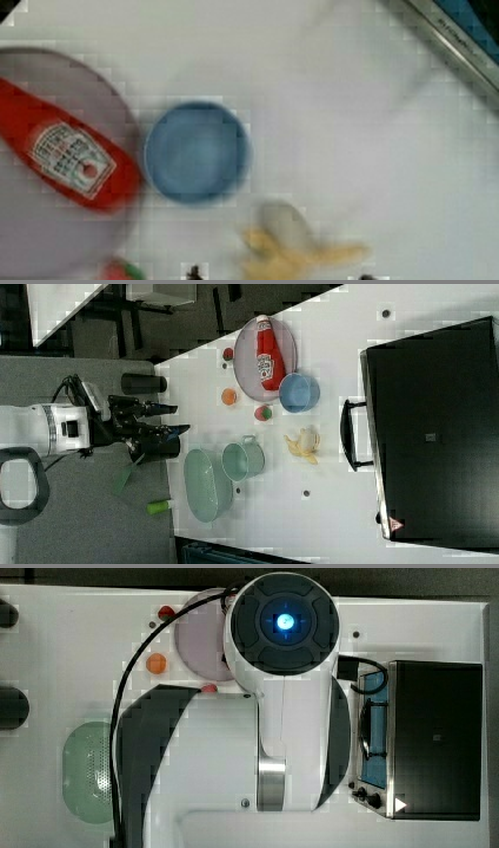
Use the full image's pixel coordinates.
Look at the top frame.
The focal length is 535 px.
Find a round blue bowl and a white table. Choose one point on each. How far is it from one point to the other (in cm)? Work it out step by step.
Round blue bowl: pixel (195, 152), depth ≈ 56.0 cm
White table: pixel (369, 155), depth ≈ 57.4 cm
Gap in the image plane ≈ 18.6 cm
Depth gap = 57.4 - 56.0 = 1.4 cm
Straight-line distance = √(gap in the image plane² + depth gap²) = √(18.6² + 1.4²) = 18.7 cm
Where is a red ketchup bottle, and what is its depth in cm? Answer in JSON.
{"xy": [44, 136], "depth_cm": 53.2}
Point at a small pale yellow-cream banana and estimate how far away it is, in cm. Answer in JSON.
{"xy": [291, 251], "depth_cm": 55.8}
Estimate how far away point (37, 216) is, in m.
0.569
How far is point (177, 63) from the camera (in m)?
0.572
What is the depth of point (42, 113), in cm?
53.8
